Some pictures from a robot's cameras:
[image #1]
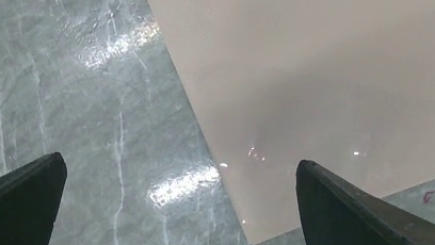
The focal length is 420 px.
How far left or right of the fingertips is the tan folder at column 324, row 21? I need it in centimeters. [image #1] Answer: Right: 10.8 cm.
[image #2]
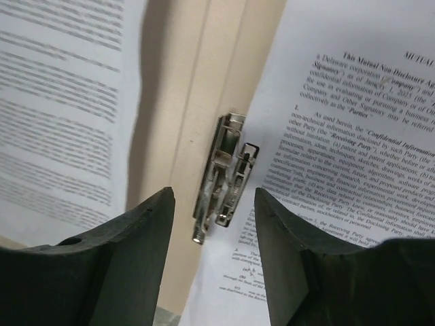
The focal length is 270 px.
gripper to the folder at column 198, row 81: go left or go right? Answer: Left.
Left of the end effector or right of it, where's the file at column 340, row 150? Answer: Right.
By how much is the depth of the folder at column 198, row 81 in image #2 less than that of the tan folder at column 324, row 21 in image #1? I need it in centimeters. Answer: 17.0 cm.
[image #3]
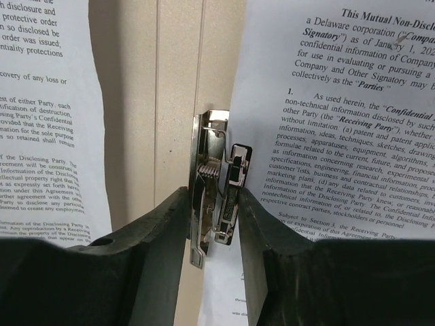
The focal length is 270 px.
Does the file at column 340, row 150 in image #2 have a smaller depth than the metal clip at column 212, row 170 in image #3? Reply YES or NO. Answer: NO.
